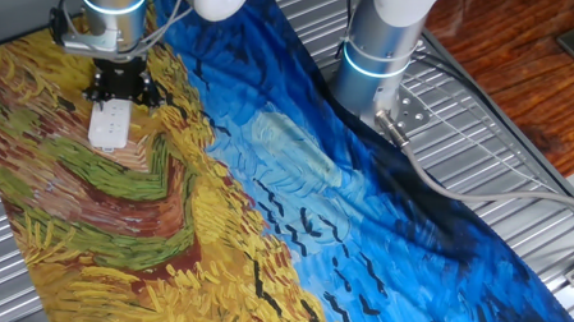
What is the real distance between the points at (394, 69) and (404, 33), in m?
0.091
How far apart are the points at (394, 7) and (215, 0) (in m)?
0.296
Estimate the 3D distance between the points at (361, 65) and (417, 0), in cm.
17.6
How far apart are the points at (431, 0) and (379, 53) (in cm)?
13.0
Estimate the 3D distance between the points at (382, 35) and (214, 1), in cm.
31.7
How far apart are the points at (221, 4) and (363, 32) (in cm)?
29.0
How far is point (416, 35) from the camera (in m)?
1.010
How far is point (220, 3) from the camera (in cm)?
86.2
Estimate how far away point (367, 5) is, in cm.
98.2
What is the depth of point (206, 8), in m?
0.863
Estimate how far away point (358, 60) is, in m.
1.074
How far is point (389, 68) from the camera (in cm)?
106.4
